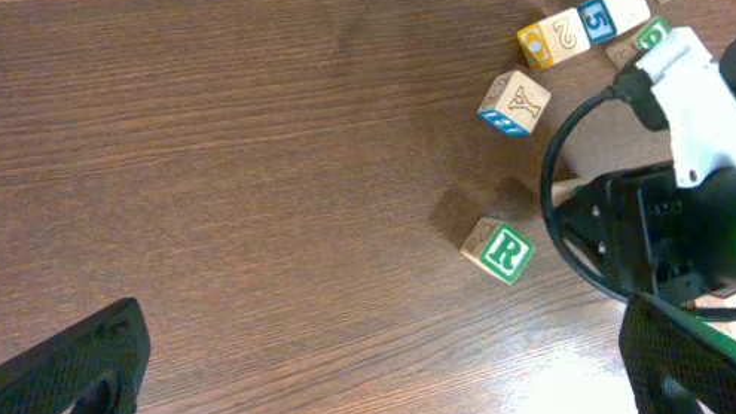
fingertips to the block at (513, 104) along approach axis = 22 centimeters
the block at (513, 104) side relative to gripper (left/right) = Right
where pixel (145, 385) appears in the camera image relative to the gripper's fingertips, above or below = Below
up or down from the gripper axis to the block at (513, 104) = Down
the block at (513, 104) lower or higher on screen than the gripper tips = Higher
